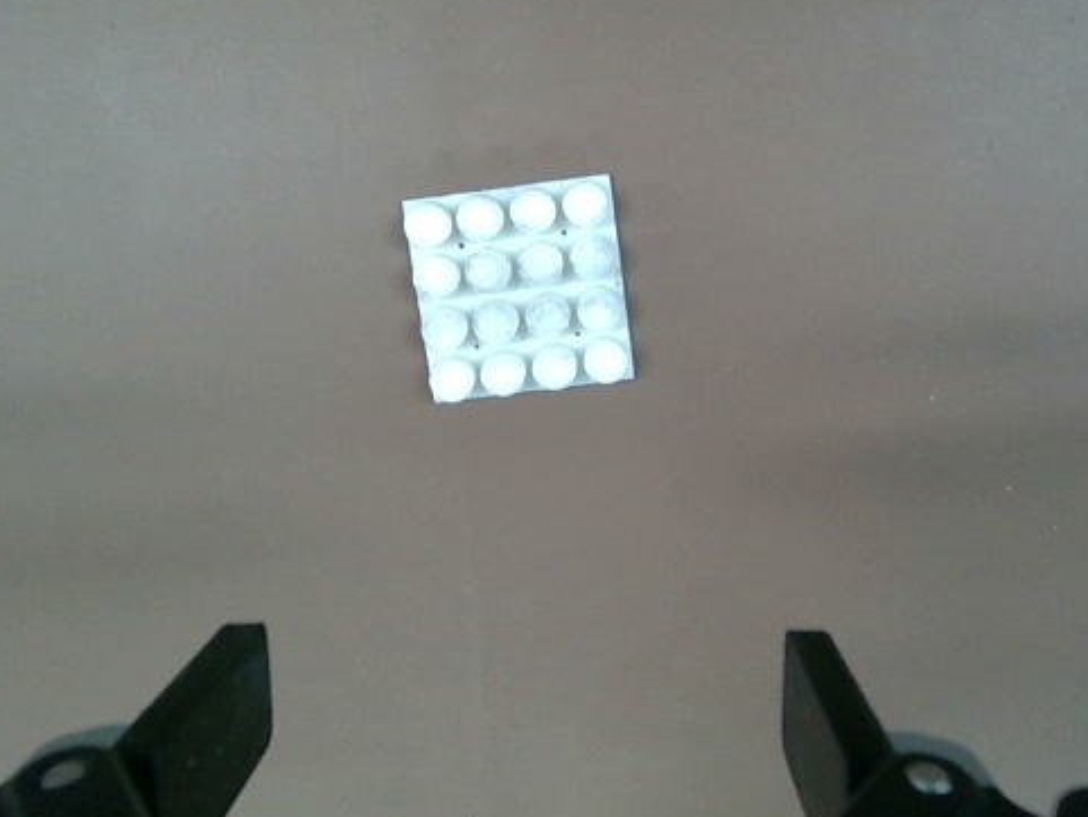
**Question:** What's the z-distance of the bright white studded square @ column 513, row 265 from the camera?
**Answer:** about 53.3 centimeters

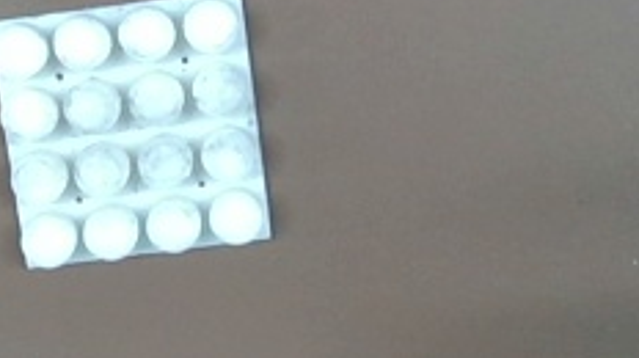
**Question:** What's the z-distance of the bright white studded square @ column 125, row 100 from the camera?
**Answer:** about 53.2 centimeters

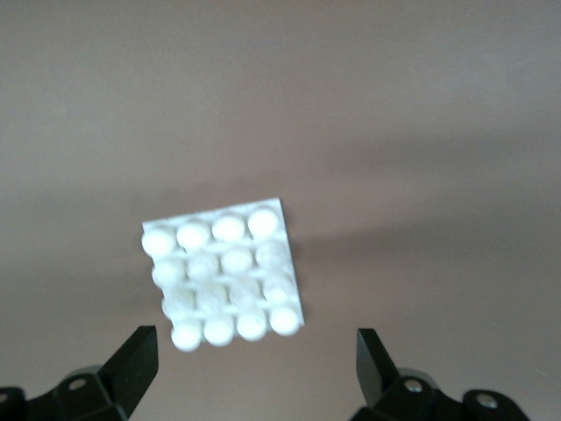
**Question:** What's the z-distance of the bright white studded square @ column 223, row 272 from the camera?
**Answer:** about 31.9 centimeters

